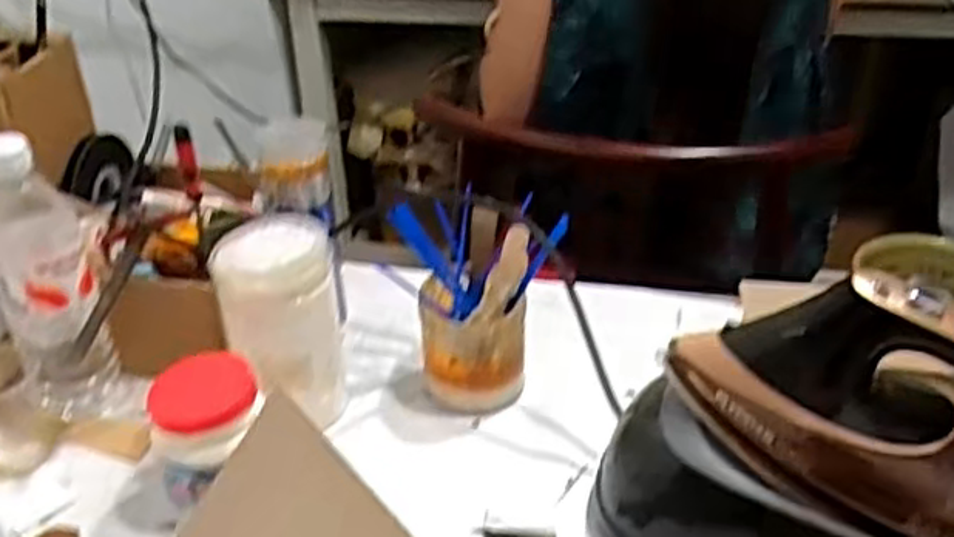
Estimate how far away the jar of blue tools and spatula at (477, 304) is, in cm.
75.1
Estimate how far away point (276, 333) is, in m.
0.68
